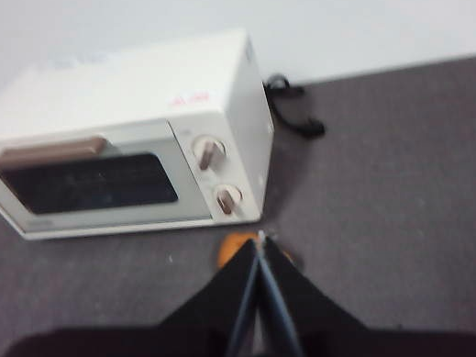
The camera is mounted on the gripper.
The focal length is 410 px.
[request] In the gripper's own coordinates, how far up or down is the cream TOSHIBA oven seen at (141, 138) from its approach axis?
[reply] Down by 6.0 cm.
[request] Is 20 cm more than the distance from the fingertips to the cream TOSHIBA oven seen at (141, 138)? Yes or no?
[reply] No.
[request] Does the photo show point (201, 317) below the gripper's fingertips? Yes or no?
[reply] Yes.
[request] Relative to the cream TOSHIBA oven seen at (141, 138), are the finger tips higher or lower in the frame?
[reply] Lower.
